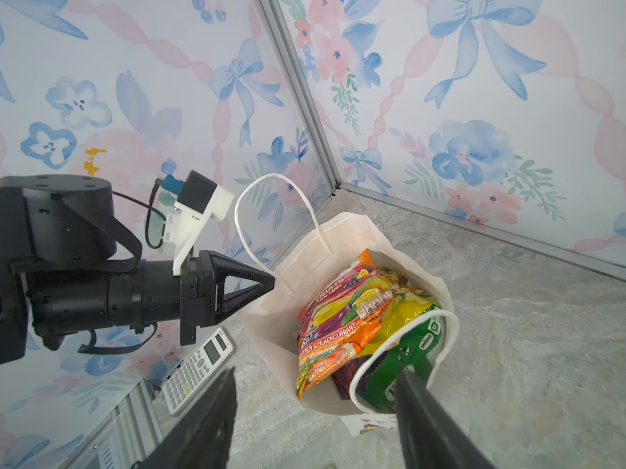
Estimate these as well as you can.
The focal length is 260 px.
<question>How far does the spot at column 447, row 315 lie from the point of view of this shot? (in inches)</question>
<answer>10.4</answer>
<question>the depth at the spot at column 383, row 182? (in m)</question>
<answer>0.725</answer>
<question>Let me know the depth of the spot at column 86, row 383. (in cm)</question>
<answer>57.1</answer>
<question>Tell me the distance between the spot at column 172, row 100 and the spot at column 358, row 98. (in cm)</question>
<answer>38.2</answer>
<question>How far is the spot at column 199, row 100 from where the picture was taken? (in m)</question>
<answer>0.545</answer>
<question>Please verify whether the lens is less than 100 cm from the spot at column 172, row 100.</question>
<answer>Yes.</answer>
